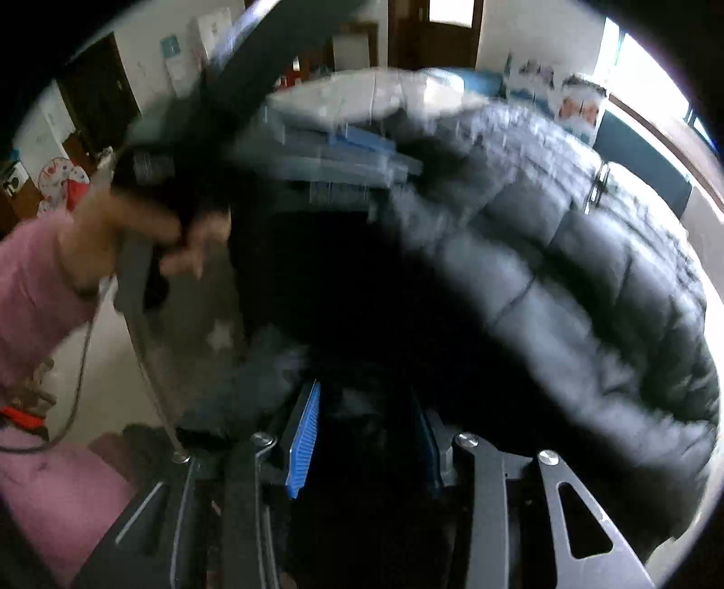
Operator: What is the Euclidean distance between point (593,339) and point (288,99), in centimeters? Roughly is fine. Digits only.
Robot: 51
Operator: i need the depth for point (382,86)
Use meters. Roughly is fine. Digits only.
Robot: 0.38
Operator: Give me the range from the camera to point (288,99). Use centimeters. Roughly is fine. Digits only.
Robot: 36
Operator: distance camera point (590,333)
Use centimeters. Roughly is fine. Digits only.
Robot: 9
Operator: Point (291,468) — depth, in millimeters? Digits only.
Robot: 65
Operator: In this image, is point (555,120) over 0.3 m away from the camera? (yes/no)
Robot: Yes
